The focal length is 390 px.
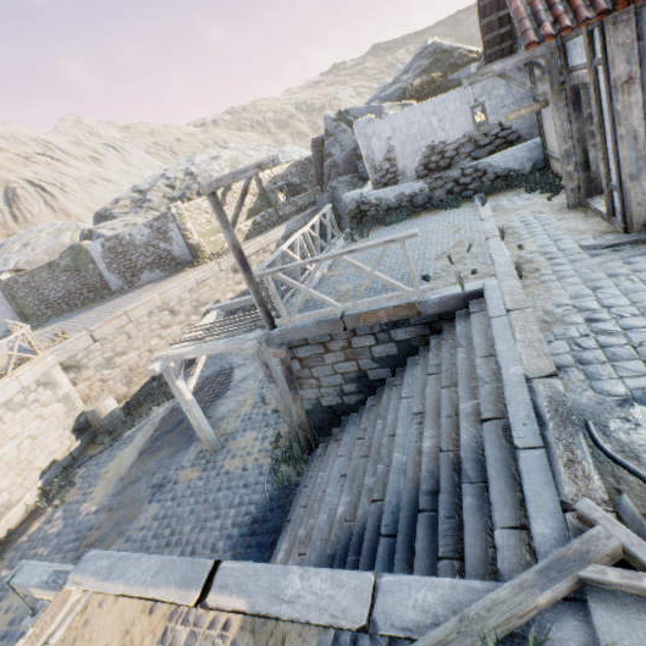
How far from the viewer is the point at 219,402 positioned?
13.0m

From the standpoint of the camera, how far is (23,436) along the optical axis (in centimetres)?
1184

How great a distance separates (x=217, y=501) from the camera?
352 inches

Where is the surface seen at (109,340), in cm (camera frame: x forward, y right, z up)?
(1458, -813, -61)

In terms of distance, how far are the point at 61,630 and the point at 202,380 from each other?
474 inches

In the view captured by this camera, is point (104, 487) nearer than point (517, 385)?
No

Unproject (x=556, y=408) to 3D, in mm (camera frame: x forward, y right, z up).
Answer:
(3472, 1985, -718)

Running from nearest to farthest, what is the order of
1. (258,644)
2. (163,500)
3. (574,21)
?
(258,644) → (574,21) → (163,500)

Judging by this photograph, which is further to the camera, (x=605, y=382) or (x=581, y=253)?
(x=581, y=253)

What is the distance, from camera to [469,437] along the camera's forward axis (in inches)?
160

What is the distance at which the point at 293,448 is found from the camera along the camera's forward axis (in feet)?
29.9

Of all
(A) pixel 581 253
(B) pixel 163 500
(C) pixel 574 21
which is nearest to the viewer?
(C) pixel 574 21

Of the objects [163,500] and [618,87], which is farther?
[163,500]

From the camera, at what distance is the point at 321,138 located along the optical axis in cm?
2329

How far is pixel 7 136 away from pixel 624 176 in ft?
302

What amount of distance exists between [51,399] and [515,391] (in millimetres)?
14377

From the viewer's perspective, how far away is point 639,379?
138 inches

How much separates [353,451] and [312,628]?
4.00m

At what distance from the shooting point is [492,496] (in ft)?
10.6

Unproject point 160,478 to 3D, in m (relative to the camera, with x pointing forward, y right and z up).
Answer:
(10.48, -4.33, -4.08)

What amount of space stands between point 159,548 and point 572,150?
11.6 meters

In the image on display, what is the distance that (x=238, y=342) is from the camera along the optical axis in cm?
849

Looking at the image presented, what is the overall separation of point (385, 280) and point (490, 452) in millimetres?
3440
